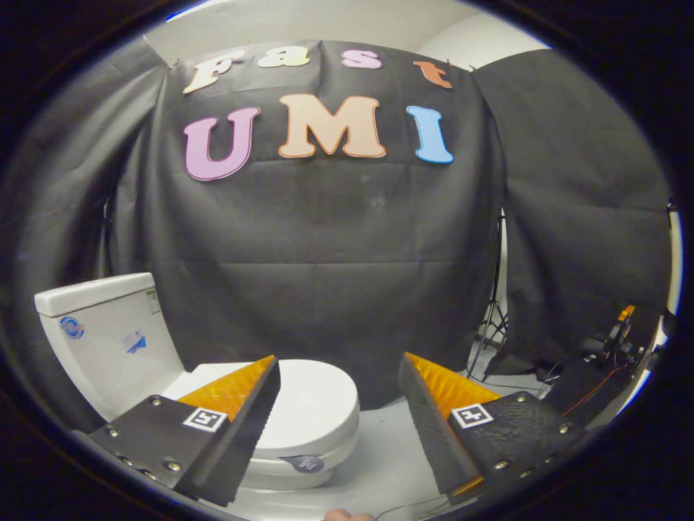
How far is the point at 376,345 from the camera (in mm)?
753

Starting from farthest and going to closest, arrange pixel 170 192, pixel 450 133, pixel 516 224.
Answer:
pixel 516 224, pixel 450 133, pixel 170 192

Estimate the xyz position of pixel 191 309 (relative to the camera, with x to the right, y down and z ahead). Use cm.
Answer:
(-55.0, 19.3, 69.6)

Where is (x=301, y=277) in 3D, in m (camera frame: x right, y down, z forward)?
(-0.141, 0.059, 0.718)

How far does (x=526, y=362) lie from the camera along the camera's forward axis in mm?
832

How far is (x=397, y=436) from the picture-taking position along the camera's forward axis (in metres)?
0.577

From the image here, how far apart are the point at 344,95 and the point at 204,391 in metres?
1.013

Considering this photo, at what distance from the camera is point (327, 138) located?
706mm

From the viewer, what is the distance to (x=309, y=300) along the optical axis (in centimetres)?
72.0

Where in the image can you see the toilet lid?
[307, 401]

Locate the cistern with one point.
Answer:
(105,333)

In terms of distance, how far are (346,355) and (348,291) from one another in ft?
0.845

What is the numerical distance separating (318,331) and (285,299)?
6.33 inches

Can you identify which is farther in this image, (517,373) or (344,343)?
(517,373)

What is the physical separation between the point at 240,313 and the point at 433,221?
0.743 meters

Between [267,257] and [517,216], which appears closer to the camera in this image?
[267,257]

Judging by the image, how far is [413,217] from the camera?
760mm

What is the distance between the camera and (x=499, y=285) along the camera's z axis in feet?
3.198

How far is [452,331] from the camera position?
2.765 ft
